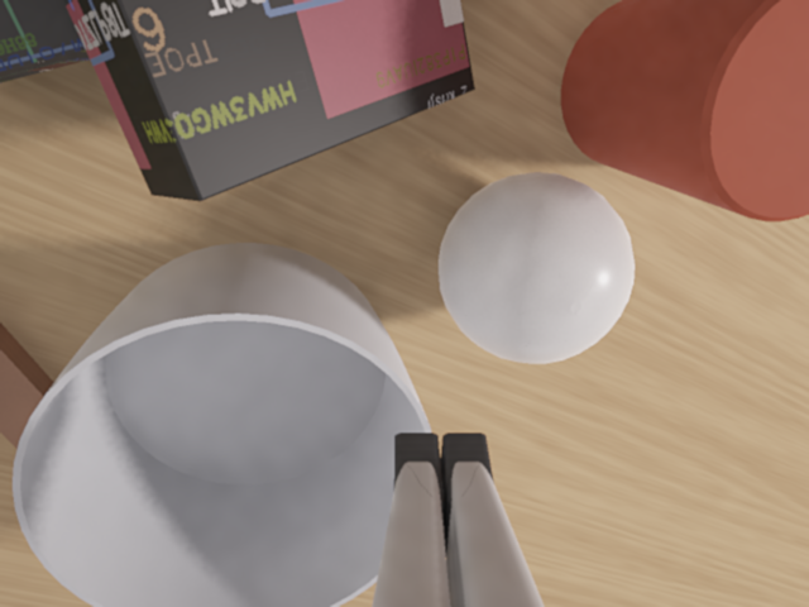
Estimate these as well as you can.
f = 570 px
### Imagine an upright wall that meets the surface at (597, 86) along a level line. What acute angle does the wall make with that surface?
0 degrees

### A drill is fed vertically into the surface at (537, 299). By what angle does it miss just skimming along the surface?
67 degrees

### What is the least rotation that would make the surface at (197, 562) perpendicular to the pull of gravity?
88 degrees

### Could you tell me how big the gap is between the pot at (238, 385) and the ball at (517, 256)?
1.9 centimeters

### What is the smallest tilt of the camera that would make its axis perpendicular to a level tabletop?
26 degrees

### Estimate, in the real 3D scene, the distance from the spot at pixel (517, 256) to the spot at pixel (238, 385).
10.8 centimeters

